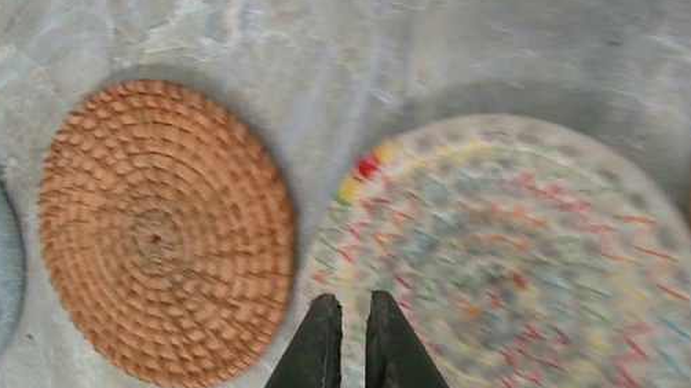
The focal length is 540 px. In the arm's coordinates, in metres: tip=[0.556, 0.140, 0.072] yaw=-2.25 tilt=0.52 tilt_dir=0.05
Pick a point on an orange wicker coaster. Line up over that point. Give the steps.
Orange wicker coaster: pixel (167, 234)
Spot straight below the gripper: (425, 237)
Offset right in the picture ≈ -0.088 m
Offset up in the picture ≈ -0.008 m
Picture right, in the arm's axes = (cos(yaw), sin(yaw)) = (cos(-2.25), sin(-2.25)) = (-0.628, -0.778)
Picture up, in the arm's axes = (-sin(yaw), cos(yaw)) = (0.778, -0.628)
Move = offset right · picture right + offset up · picture up = -0.088 · (-0.628, -0.778) + (-0.008) · (0.778, -0.628) = (0.049, 0.073) m
New position = tip + move = (0.556, 0.140) + (0.049, 0.073) = (0.605, 0.213) m
Length of the move = √(0.049² + 0.073²) = 0.088 m
Already lined up (within 0.02 m)? 0.088 ≥ 0.02, so no
